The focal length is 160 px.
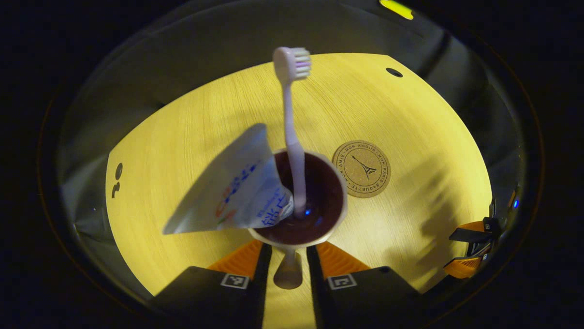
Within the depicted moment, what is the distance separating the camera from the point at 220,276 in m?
0.058

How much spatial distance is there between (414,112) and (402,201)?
0.759 feet

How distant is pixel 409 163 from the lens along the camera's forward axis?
0.204 m

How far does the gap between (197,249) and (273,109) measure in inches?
11.53

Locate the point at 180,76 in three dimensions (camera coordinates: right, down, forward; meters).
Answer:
(-0.246, -0.227, 0.221)

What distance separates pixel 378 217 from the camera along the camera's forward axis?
0.585 feet

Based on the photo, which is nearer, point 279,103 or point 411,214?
point 411,214

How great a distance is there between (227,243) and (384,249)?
22.2 cm

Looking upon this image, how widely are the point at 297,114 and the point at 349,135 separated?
0.094 meters

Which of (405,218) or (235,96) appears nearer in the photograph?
(405,218)

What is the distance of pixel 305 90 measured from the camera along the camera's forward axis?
10.63 inches

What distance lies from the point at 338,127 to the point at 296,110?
0.079m

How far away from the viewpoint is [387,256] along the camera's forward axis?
15.4cm

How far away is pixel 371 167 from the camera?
0.205 m

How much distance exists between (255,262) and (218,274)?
0.032 meters

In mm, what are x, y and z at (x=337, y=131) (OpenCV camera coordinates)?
(72, -58, 231)

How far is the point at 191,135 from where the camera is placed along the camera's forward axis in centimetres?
24.5

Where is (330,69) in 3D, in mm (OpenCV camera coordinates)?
(93, -255, 294)

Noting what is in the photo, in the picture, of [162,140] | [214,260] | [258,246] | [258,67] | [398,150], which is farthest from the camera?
[258,67]

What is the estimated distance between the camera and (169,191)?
0.207m

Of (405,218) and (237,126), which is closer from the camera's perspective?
(405,218)

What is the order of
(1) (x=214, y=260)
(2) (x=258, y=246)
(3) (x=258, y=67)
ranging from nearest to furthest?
(2) (x=258, y=246) < (1) (x=214, y=260) < (3) (x=258, y=67)

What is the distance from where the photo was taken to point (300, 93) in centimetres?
26.9
